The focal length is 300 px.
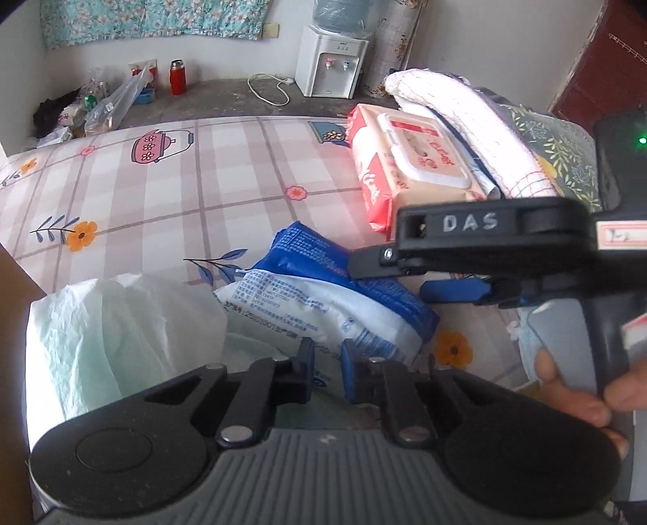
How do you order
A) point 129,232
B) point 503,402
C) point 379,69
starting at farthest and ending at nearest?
point 379,69 → point 129,232 → point 503,402

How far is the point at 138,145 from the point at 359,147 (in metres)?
0.249

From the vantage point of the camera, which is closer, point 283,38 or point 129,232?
point 129,232

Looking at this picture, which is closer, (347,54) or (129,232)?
(129,232)

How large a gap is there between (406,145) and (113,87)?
1.764m

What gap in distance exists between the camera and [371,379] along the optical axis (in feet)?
0.326

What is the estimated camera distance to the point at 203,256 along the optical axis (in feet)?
0.723

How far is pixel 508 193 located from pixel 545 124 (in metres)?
0.200

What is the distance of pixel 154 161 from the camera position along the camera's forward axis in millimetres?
264

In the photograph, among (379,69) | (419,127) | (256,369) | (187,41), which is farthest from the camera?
(379,69)

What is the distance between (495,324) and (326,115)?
127.8 cm

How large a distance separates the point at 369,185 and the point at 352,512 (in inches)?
9.67

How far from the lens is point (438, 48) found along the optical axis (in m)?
1.366

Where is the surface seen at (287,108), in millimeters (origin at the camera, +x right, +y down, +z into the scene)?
(-179, -769, 1225)

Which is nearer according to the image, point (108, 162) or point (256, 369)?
point (256, 369)

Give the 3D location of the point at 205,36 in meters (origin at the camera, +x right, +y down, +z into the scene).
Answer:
(-0.619, -1.218, 1.077)

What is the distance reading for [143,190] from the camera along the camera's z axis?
9.56 inches

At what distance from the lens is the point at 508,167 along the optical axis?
0.268m

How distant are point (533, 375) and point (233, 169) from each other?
0.333 m

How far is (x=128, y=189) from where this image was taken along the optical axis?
0.788 ft

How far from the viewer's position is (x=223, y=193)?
25.7 cm

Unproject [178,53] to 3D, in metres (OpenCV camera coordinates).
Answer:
(-0.770, -1.156, 1.109)

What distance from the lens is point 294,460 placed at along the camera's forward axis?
5.2cm
